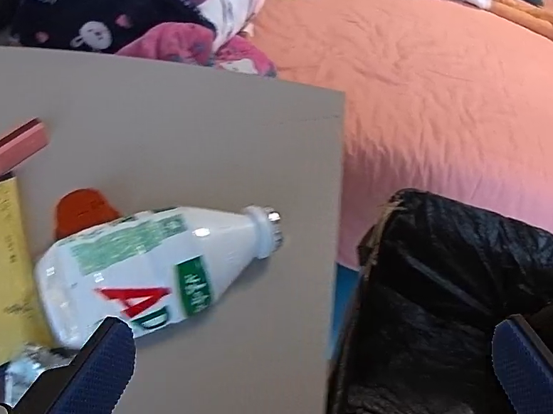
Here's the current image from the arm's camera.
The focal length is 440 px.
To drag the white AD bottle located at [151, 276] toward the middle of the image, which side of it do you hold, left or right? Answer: right
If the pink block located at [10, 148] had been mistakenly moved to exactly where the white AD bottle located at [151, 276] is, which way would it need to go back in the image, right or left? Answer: left
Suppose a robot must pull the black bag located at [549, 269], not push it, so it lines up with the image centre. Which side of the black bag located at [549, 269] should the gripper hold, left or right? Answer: left
